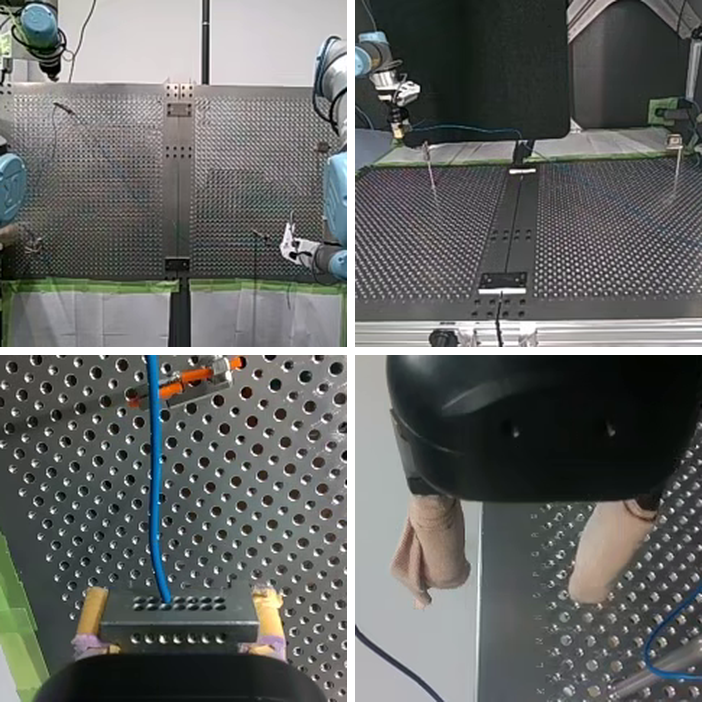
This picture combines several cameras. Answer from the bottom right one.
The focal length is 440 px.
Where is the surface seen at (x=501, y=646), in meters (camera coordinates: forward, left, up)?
(0.360, 0.022, -0.098)

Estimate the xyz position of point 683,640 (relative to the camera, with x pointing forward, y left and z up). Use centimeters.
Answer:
(38.2, -13.2, -9.5)

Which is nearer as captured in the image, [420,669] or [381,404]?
[420,669]

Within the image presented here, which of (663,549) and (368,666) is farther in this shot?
(663,549)

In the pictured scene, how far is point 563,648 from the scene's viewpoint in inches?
14.37

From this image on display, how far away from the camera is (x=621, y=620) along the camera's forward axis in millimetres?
382

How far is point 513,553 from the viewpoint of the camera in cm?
40.2

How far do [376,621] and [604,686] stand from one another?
19.5 cm

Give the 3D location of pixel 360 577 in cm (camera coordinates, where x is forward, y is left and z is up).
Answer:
(37.8, 14.8, -4.3)

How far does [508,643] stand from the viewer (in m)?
0.36

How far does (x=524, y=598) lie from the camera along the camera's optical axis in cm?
38.2

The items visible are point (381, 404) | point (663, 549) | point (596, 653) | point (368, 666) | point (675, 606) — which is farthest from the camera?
point (381, 404)

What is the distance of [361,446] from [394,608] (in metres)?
0.18

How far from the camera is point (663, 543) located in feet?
1.39

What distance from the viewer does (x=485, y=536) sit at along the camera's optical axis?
407 mm

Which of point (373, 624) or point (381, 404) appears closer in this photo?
point (373, 624)

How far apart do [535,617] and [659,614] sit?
0.11m

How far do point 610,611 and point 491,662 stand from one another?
0.366 ft

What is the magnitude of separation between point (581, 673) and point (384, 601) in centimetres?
17.6

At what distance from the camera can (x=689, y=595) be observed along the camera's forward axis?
15.49 inches

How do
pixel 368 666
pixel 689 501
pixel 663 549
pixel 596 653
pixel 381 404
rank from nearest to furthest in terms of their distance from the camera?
pixel 368 666, pixel 596 653, pixel 663 549, pixel 689 501, pixel 381 404

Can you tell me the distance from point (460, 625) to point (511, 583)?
2.31 inches

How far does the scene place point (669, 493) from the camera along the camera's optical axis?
452mm
